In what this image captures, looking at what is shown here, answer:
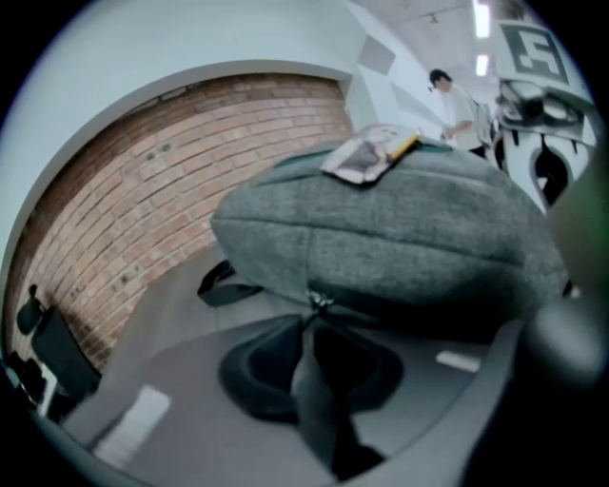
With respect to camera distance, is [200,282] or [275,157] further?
[275,157]

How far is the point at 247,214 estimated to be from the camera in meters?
0.128

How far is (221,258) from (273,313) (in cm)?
29.5

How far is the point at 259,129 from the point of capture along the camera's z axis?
51.9cm

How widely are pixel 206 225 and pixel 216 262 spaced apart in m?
0.249

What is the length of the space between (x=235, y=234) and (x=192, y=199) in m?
0.508

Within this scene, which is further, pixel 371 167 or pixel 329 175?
pixel 329 175

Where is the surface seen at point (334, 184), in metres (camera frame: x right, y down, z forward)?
(0.018, -0.037, 0.083)

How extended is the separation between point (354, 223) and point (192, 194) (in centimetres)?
62.5

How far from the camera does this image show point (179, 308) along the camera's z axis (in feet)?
0.715

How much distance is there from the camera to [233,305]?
0.621 ft

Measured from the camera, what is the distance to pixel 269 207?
0.113m

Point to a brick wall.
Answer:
[171, 180]

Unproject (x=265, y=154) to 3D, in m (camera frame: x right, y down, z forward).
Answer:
(-0.175, -0.400, 0.567)

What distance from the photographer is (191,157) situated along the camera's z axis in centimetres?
41.4

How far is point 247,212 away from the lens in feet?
0.421

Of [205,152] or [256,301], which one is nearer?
[256,301]

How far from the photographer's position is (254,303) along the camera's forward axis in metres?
0.181
